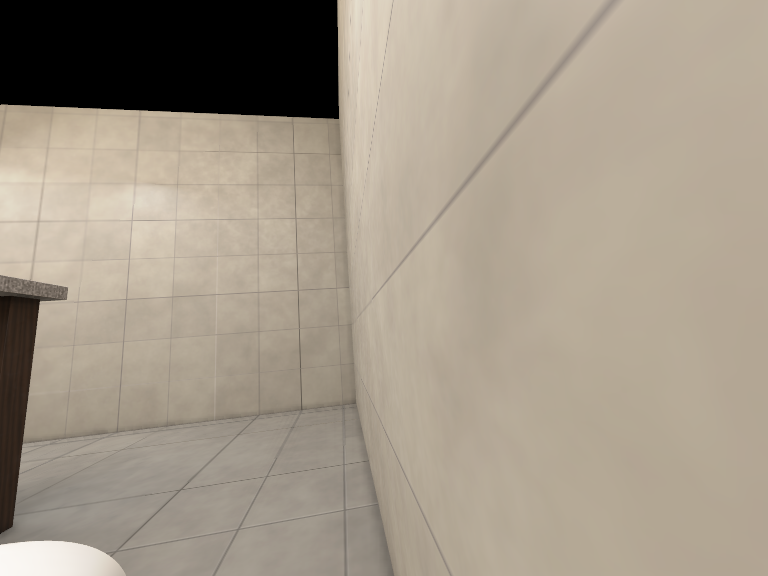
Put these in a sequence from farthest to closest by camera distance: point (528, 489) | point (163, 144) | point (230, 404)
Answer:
point (163, 144) > point (230, 404) > point (528, 489)

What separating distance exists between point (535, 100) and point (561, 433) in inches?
5.21

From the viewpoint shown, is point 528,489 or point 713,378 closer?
point 713,378

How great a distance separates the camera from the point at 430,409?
272 millimetres

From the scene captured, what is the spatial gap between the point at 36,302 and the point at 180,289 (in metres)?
1.12

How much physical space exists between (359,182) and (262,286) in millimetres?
1575

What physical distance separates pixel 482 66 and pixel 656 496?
19.1 cm

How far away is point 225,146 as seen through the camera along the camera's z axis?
7.557 ft

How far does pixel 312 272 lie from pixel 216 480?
1.45m

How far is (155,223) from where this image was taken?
211.7cm

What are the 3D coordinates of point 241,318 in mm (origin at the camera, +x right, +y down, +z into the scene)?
(-1078, 231, 2092)

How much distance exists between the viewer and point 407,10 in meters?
0.28

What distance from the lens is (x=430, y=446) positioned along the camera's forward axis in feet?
0.92

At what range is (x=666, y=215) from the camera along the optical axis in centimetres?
7.0

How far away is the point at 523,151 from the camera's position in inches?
4.73

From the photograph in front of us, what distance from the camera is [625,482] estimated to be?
0.08 meters

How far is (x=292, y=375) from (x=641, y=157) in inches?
88.55

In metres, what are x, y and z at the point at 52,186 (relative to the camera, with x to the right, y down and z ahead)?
(-2.461, -0.754, 2.054)

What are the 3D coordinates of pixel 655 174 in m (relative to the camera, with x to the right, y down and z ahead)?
(0.070, -0.029, 0.071)

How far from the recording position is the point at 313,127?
8.046ft

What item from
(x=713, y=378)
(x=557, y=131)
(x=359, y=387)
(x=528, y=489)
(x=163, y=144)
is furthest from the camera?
(x=163, y=144)

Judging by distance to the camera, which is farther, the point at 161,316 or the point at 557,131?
the point at 161,316

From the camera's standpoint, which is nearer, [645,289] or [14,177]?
[645,289]
